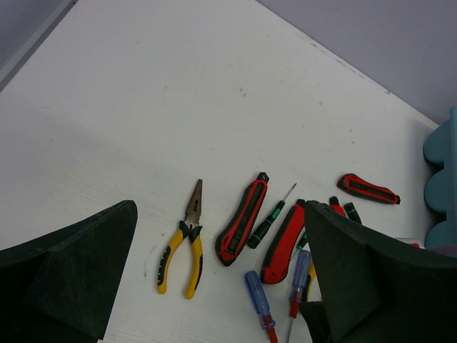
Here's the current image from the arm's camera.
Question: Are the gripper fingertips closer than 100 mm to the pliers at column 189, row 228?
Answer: Nope.

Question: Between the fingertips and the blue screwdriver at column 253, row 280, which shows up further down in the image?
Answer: The blue screwdriver at column 253, row 280.

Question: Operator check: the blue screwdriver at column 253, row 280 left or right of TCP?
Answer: Right.

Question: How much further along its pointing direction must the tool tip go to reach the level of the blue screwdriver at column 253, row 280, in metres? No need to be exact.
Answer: 0.05 m.

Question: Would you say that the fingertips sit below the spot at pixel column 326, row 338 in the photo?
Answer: Nope.

